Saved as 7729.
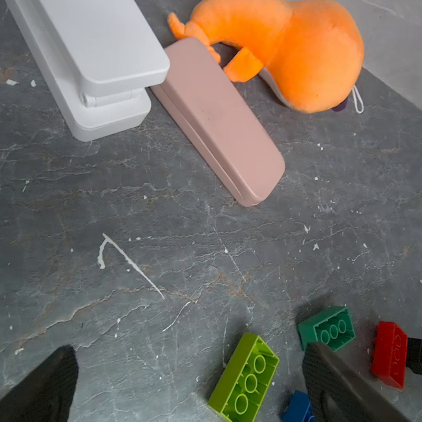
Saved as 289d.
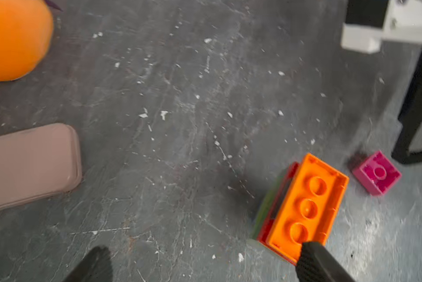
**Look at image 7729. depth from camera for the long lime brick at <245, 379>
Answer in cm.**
About 21.3 centimetres.

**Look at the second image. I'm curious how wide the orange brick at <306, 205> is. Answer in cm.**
About 3.4 centimetres.

